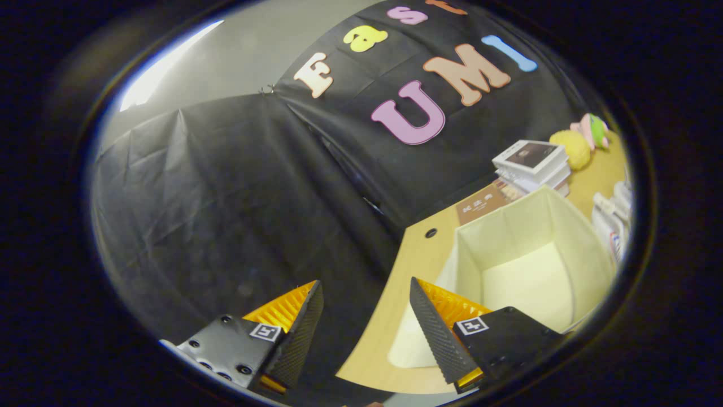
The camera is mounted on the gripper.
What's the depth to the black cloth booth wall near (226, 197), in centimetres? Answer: Looks like 54.8 centimetres.
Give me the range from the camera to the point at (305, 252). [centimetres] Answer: 68.3 centimetres from the camera.
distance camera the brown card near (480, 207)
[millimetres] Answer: 537 millimetres or so.
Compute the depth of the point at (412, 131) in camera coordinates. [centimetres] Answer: The point at (412, 131) sits about 79.8 centimetres away.
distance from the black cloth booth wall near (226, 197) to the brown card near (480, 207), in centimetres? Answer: That's roughly 91.0 centimetres.
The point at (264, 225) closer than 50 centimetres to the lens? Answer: No
